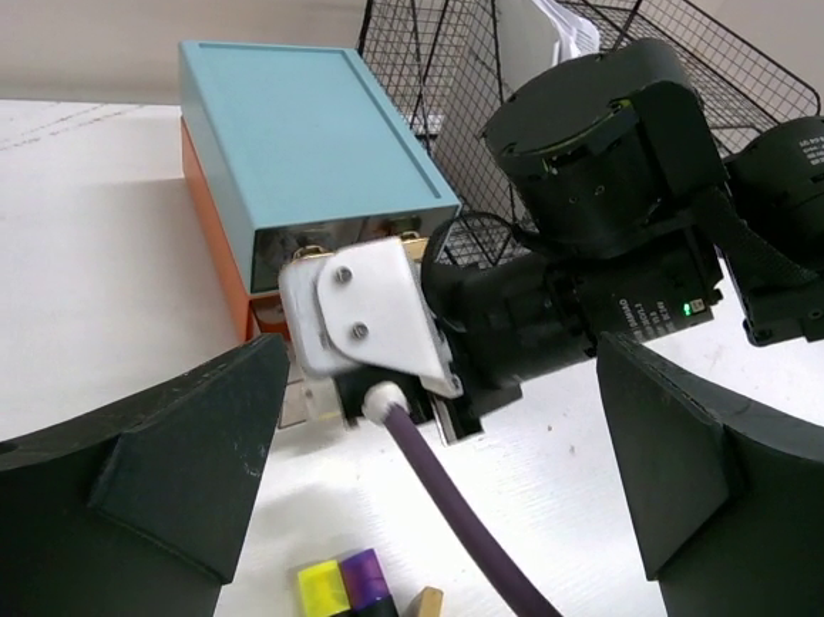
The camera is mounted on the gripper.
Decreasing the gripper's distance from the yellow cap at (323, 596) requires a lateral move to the left.
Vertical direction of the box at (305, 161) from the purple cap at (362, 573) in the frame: up
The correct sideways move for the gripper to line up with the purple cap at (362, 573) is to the left.
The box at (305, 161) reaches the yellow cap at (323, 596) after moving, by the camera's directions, 1.2 in right, 11.4 in down and 2.7 in back.
